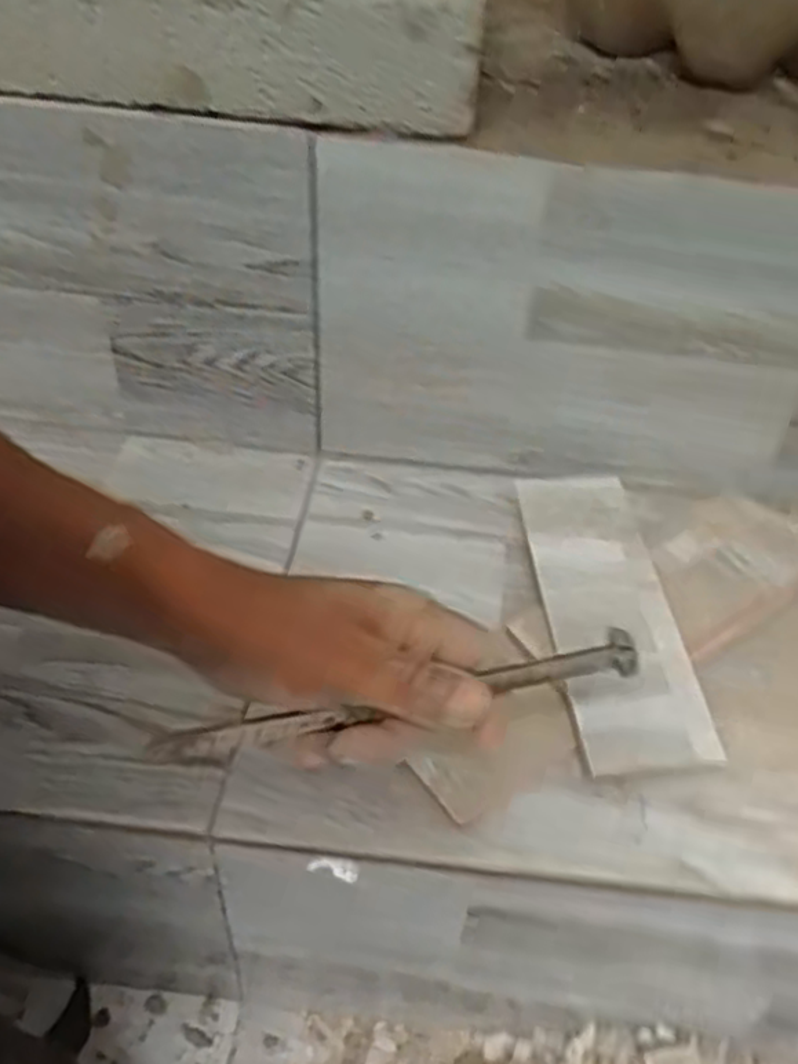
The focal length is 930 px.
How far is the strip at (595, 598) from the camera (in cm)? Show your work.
Edge pixels: (564, 477), (661, 770)
Physical size ≈ 16.2 cm
Size in the image = √((661 - 564)² + (770 - 477)²) = 309 px
Distance = focal length × physical size / size in the image = 930 × 16.2 / 309 = 48.8 cm
